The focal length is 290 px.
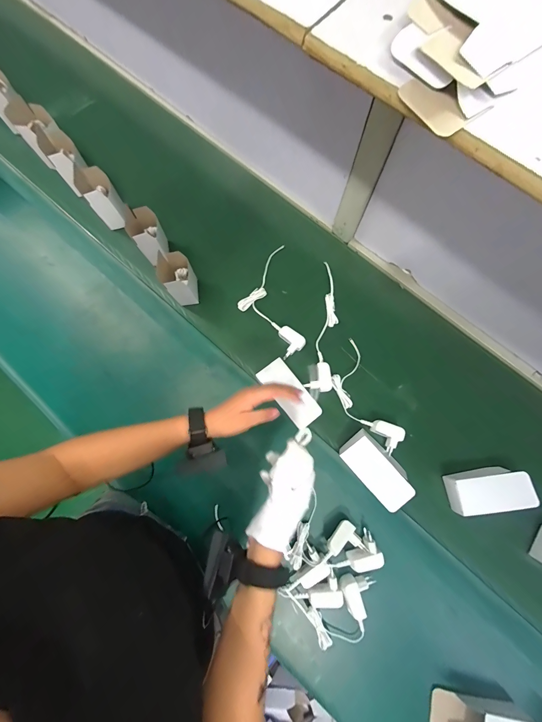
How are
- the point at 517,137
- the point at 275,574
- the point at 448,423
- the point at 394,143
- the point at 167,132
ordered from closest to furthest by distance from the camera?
1. the point at 517,137
2. the point at 275,574
3. the point at 394,143
4. the point at 448,423
5. the point at 167,132

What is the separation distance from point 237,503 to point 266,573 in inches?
9.05

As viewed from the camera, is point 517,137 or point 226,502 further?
point 226,502

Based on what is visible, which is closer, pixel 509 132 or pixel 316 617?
pixel 509 132

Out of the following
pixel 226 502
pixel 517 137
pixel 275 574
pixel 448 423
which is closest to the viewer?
pixel 517 137

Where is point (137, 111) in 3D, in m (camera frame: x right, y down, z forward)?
(-0.363, -0.679, 0.801)

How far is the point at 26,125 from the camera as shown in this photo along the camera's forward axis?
27.05 inches

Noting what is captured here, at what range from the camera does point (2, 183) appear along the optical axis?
0.78 metres

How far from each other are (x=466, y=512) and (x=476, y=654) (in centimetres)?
24.5

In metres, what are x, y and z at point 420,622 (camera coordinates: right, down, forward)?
(0.298, 0.523, 0.587)

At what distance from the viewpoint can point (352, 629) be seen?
532mm

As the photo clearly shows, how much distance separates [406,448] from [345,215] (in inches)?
21.02

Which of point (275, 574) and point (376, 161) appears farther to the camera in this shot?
point (376, 161)

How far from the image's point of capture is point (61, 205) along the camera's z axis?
741 millimetres

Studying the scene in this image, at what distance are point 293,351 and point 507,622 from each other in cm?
64.2

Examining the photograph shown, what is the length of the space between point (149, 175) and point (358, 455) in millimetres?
931

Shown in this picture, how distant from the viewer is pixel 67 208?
2.424ft

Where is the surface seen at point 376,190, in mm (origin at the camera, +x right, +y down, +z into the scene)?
(207, -334, 575)

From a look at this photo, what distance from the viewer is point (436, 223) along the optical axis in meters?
0.56

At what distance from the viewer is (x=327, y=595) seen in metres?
0.52

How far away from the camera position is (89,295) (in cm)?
69.4

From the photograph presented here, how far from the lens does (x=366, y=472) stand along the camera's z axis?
56.7cm

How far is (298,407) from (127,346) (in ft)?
1.35
